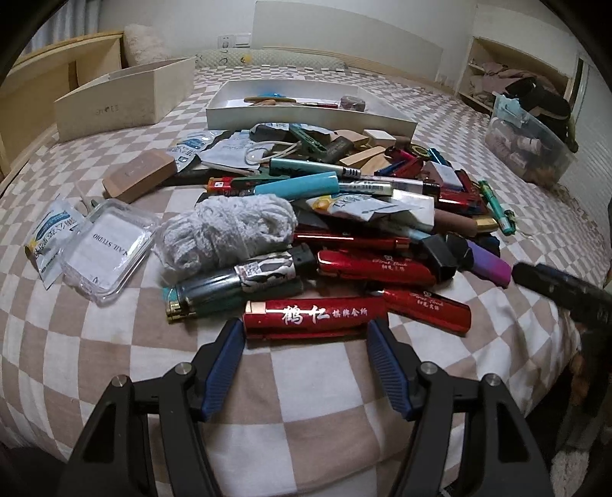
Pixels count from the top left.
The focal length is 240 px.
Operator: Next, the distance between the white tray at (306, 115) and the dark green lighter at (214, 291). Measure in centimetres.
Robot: 25.9 centimetres
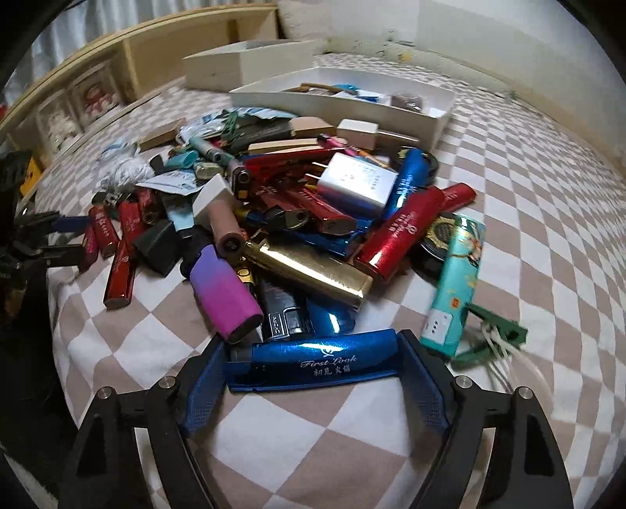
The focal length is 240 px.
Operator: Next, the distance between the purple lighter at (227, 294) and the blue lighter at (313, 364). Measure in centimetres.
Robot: 5.0 centimetres
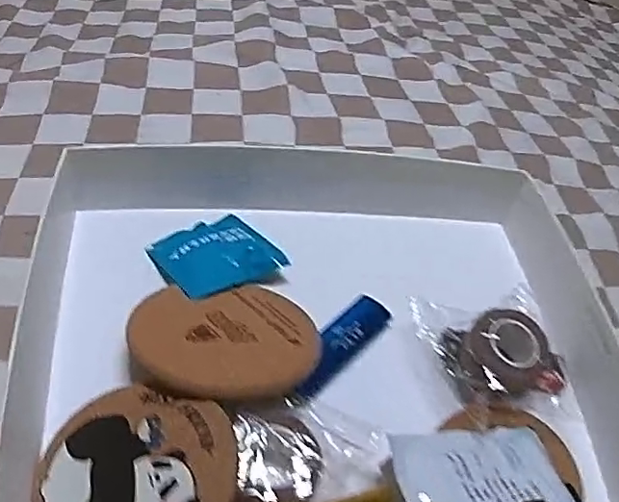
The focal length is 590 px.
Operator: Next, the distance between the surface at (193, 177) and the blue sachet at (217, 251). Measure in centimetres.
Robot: 5.8 centimetres
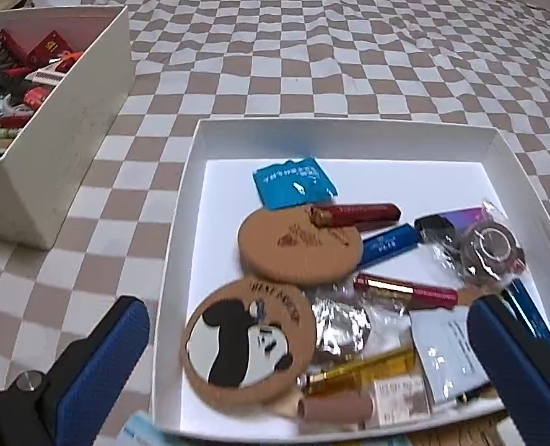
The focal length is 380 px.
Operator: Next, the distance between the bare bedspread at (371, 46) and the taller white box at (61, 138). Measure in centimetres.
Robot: 45.8 centimetres
